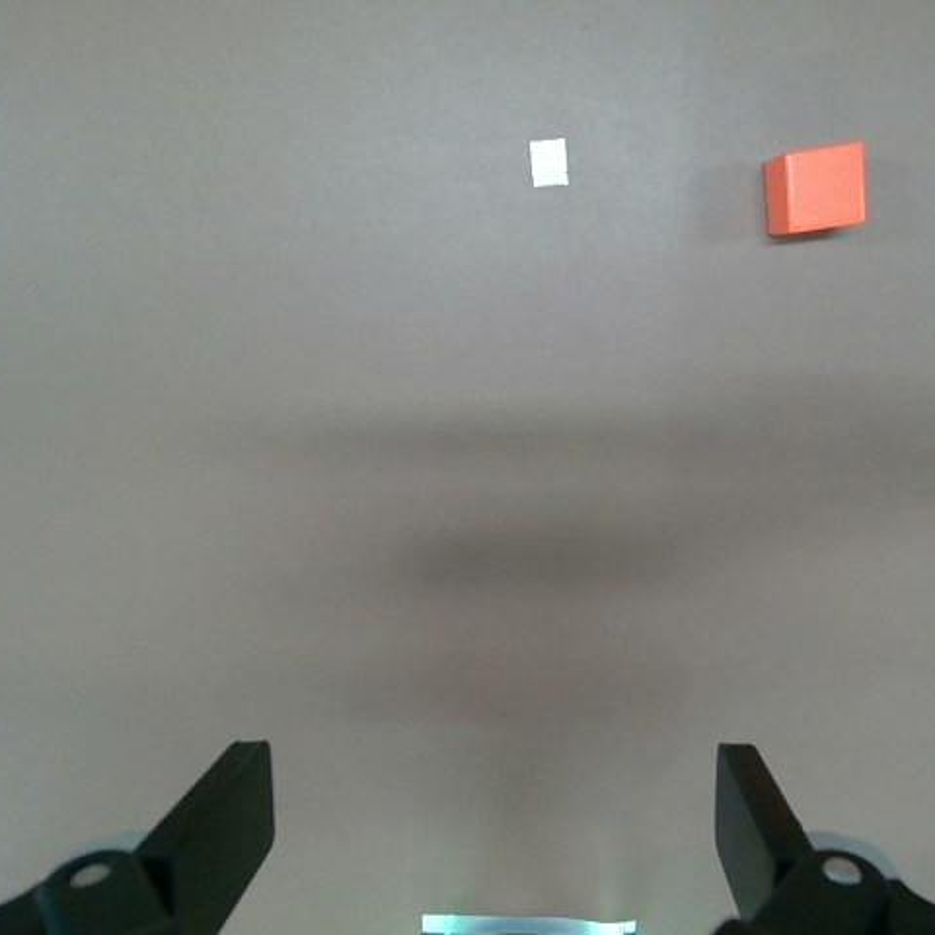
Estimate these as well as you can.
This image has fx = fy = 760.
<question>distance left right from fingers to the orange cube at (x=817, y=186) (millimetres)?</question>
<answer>right 182 mm</answer>
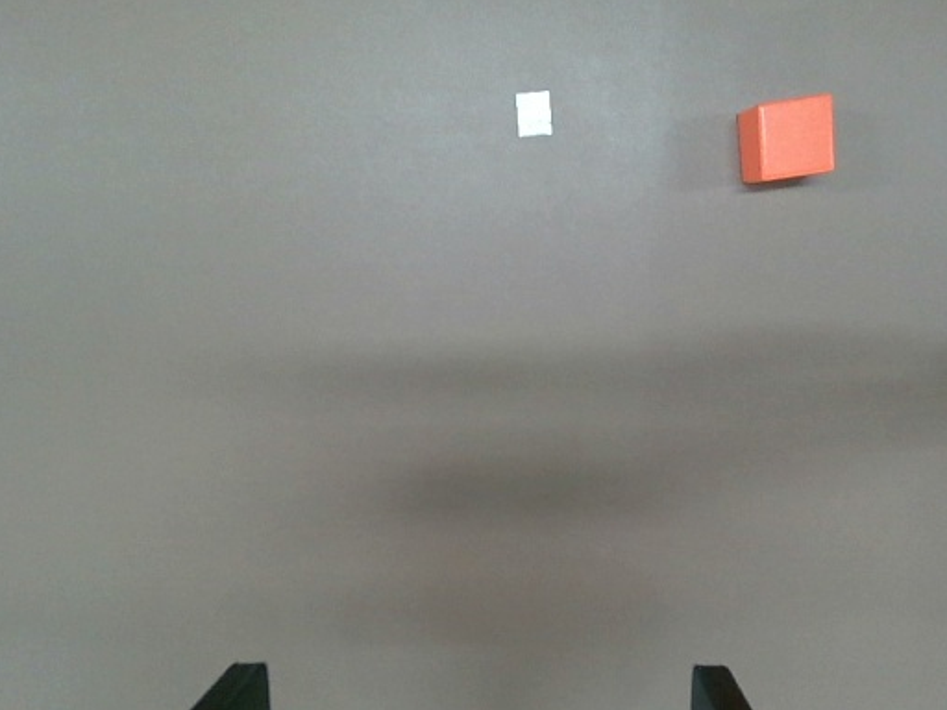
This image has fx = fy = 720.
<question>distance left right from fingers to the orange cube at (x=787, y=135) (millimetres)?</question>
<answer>right 183 mm</answer>
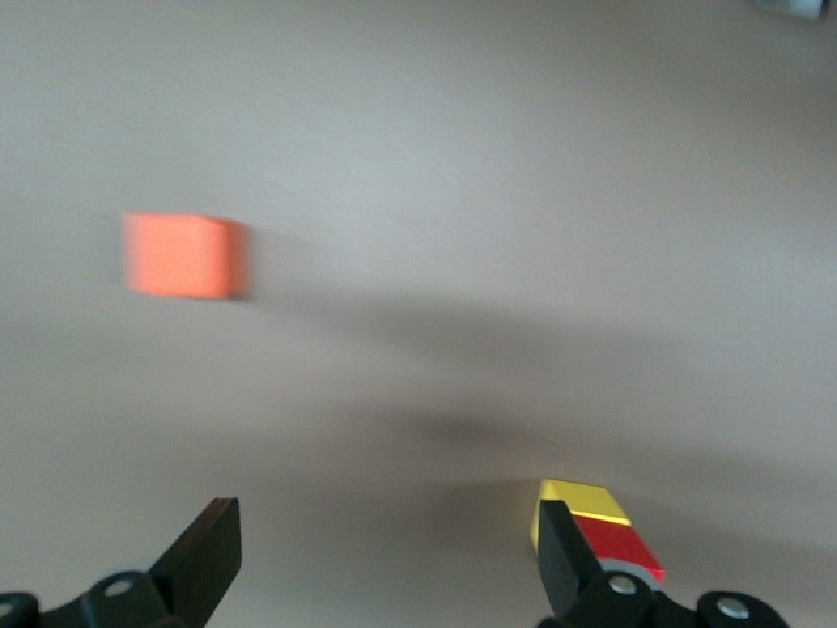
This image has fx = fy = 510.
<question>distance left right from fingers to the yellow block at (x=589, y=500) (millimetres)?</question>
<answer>right 130 mm</answer>
